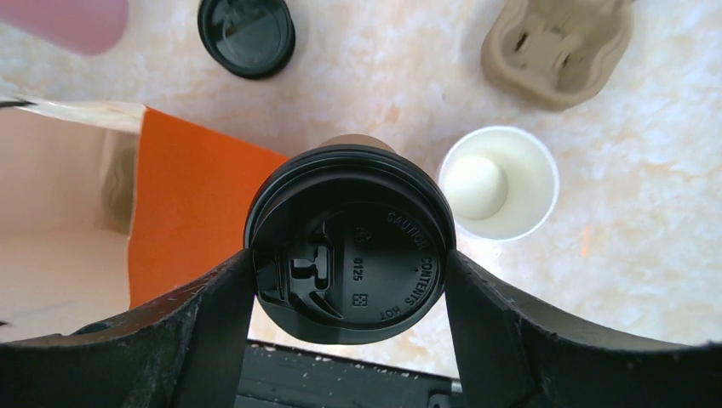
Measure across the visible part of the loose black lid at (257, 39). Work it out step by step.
Real span ≈ 9.6 cm
Edge pixels: (201, 39), (295, 39)
Span in the image = 295 - 201 = 94 px
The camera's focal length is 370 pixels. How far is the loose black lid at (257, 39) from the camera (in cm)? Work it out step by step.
Depth = focal length × real span / span in the image = 370 × 9.6 / 94 = 37.8 cm
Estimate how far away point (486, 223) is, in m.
0.337
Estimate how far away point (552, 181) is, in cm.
27.3
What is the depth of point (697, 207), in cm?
36.9
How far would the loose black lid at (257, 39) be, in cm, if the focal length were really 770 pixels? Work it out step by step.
Depth = focal length × real span / span in the image = 770 × 9.6 / 94 = 78.6 cm
